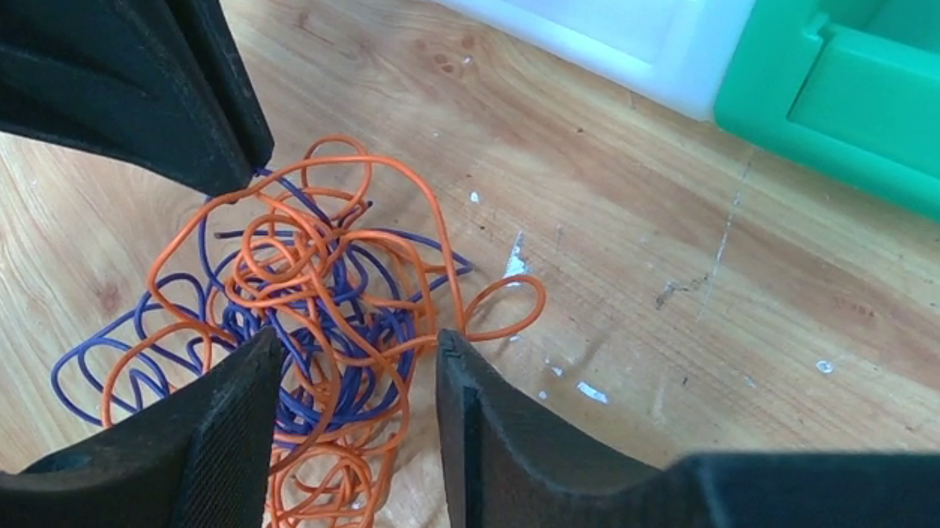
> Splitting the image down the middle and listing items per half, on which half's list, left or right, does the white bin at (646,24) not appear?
left
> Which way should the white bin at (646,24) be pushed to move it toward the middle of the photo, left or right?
left
